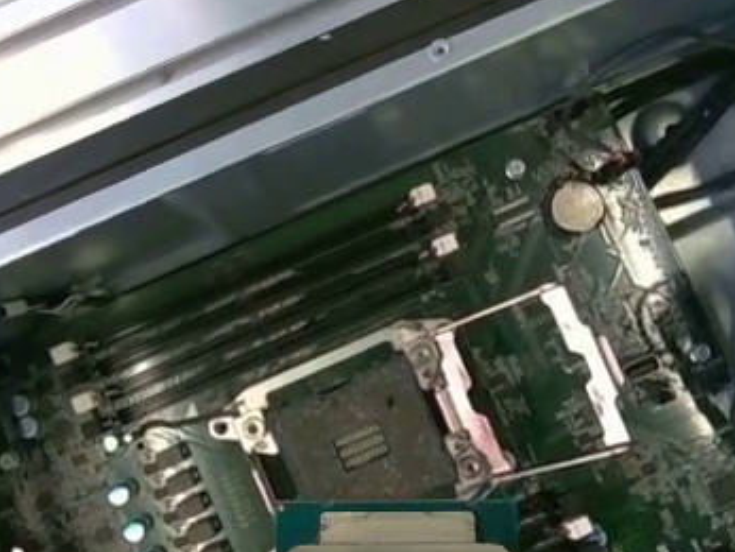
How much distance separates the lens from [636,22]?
0.26m

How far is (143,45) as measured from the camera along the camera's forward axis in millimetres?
362

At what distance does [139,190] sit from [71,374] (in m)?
0.15

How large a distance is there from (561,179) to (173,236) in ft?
0.49

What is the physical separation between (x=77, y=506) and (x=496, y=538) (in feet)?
0.70

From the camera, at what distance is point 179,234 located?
0.29m

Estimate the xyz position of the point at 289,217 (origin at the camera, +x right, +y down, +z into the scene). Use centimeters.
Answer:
(-3.0, -2.3, 32.6)

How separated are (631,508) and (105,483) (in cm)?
20.3

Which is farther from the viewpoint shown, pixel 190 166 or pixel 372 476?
pixel 372 476

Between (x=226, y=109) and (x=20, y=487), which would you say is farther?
(x=20, y=487)

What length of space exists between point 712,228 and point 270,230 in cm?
17.9

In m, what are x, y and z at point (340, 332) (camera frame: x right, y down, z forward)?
(-0.010, 0.022, 0.326)

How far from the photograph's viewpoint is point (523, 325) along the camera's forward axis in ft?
1.08

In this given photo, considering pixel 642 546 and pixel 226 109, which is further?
pixel 642 546

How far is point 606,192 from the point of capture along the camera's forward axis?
0.33m

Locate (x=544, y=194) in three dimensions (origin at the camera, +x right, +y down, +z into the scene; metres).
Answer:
(0.069, -0.032, 0.333)

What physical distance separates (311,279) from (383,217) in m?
0.04

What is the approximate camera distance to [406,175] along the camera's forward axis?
33.0 centimetres

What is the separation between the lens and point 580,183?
1.077ft

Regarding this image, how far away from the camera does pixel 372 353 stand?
1.065 ft

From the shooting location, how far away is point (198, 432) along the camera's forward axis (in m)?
0.32
